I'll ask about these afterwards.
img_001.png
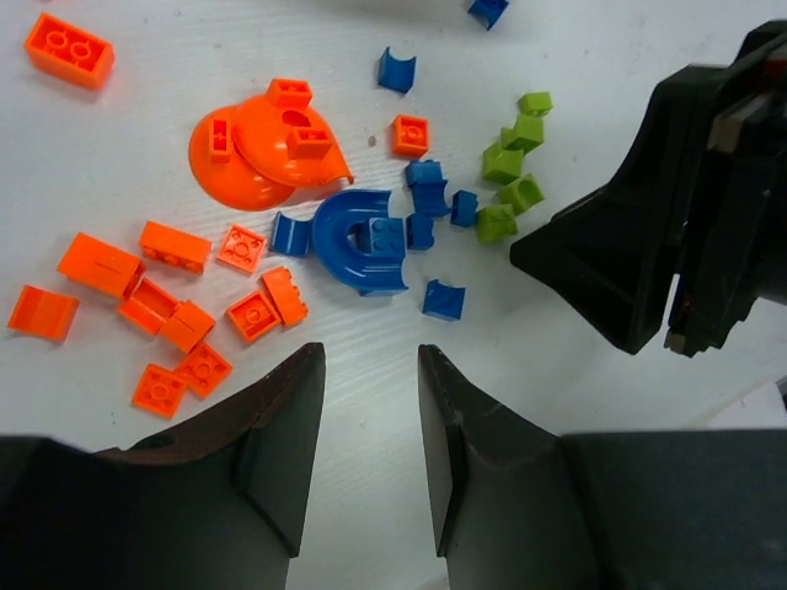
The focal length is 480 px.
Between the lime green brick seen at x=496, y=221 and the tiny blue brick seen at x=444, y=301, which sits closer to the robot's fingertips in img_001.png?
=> The tiny blue brick
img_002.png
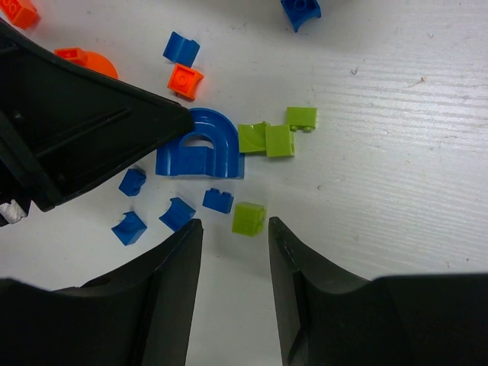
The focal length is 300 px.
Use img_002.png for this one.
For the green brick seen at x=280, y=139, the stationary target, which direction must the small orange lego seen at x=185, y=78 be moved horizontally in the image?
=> Right
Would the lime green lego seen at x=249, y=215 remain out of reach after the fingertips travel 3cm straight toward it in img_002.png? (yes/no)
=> No
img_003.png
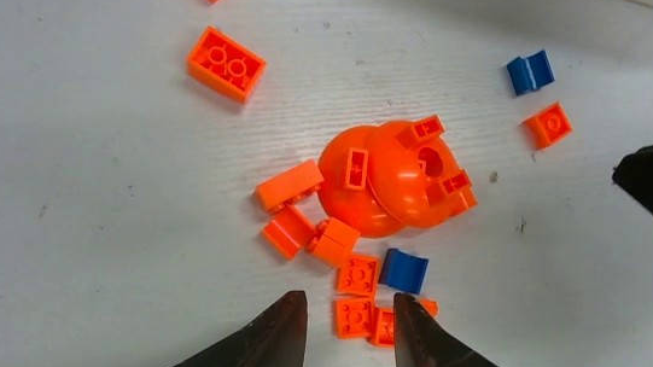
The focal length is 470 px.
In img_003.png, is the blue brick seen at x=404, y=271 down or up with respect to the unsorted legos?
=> Down
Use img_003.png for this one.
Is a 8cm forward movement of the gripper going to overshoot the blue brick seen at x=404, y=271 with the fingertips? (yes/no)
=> Yes
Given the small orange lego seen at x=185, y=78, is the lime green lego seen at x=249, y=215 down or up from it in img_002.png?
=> Down
